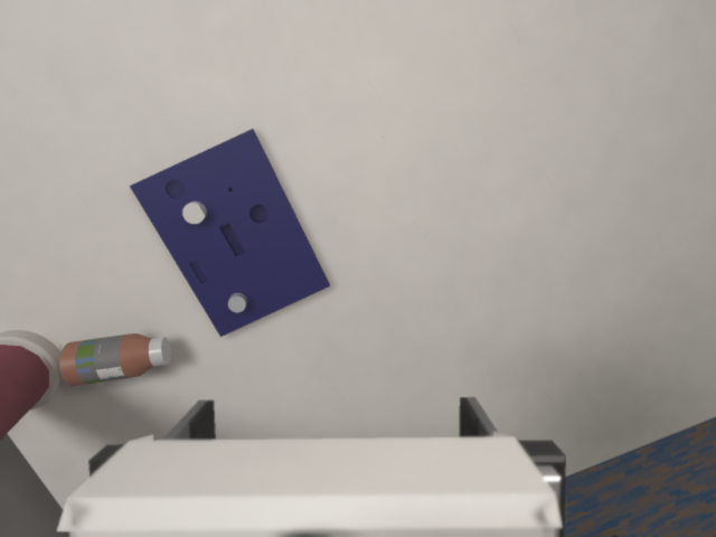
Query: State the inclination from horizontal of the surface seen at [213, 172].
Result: approx. 0°
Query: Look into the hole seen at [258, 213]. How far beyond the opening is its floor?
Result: approx. 1.0cm
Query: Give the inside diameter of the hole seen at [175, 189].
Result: approx. 1.9cm
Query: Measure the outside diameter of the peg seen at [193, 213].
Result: approx. 2.1cm
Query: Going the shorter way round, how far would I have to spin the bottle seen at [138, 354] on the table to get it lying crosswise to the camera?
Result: approx. 6°
